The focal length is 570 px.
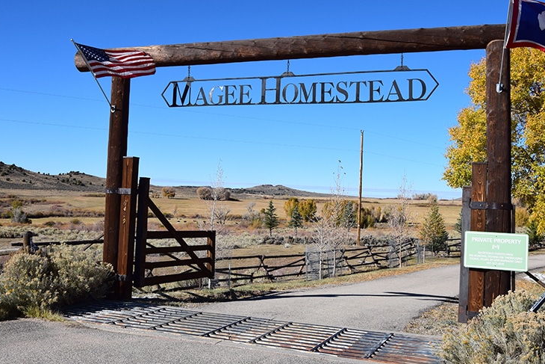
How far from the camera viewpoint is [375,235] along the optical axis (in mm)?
52950

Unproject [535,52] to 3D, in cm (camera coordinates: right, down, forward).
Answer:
(811, -398, 1758)

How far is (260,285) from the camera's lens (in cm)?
1520

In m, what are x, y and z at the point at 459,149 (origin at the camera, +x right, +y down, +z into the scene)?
(6.74, -1.19, 20.57)

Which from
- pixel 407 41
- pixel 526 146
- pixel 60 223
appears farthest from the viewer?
pixel 60 223

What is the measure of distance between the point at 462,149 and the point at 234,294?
1118 cm

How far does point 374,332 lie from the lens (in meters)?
7.68

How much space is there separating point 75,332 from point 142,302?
2.87 m

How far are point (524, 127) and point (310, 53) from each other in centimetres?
1242

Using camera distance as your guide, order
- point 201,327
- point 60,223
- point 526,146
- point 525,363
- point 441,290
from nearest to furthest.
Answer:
point 525,363
point 201,327
point 441,290
point 526,146
point 60,223

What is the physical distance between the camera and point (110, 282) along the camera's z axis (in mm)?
10039

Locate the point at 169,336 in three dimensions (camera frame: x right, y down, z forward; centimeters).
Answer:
(-126, 189, 695)

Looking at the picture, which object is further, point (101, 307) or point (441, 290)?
point (441, 290)

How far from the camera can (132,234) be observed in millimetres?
10386

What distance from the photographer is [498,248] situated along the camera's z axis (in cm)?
804

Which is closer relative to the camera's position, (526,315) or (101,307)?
(526,315)

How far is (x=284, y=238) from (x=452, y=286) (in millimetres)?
34946

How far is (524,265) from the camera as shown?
774cm

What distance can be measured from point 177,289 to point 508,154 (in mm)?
8837

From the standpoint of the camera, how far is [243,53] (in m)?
9.95

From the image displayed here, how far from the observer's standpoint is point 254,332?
24.2ft

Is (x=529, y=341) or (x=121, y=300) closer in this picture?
(x=529, y=341)

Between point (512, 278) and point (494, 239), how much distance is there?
0.89m
